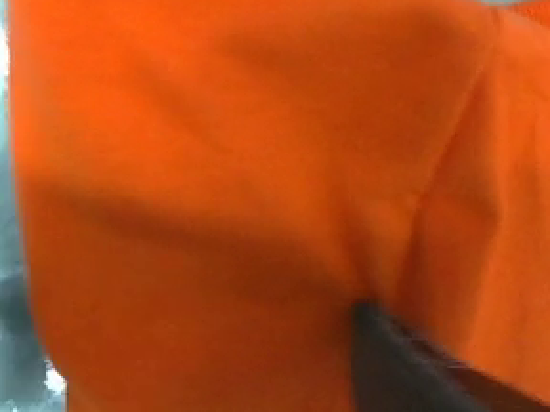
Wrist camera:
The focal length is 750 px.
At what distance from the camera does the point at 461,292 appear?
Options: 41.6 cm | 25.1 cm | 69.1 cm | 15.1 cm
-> 15.1 cm
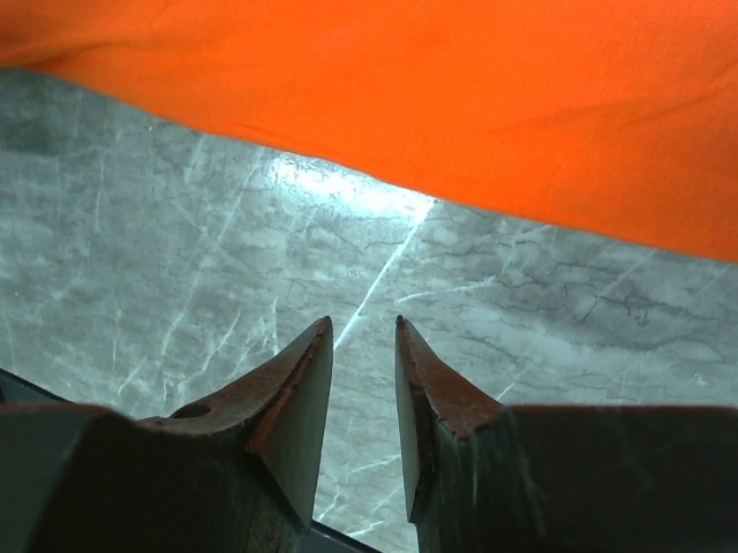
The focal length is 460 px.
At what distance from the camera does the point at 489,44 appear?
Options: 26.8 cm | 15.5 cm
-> 15.5 cm
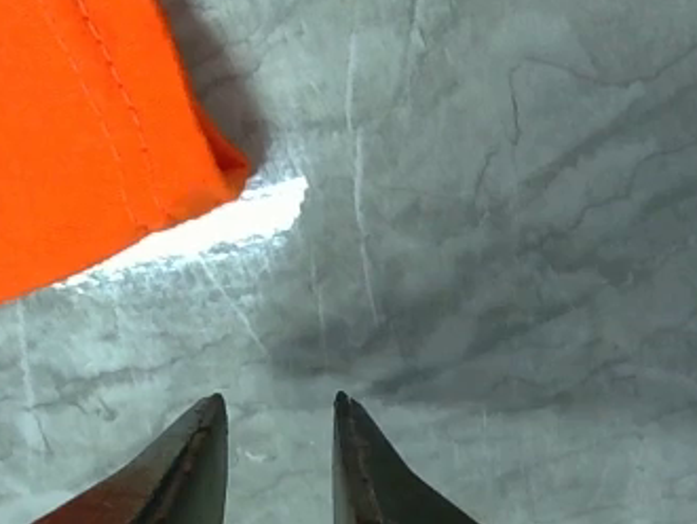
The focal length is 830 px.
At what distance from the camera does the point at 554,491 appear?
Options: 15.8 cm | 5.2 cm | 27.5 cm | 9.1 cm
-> 15.8 cm
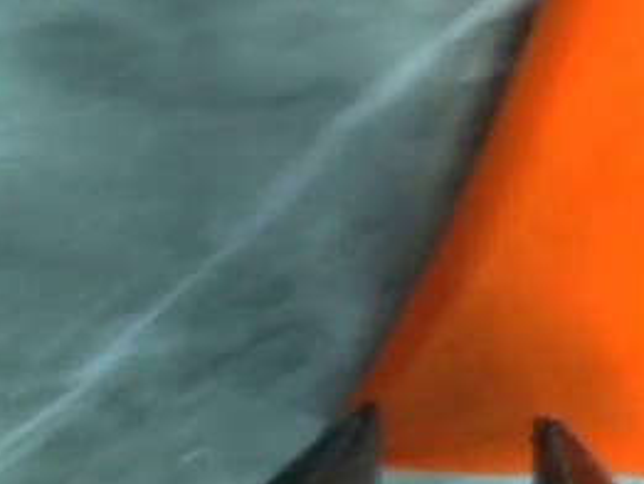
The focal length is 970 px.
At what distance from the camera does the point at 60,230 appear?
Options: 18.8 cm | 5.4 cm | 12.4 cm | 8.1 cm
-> 12.4 cm
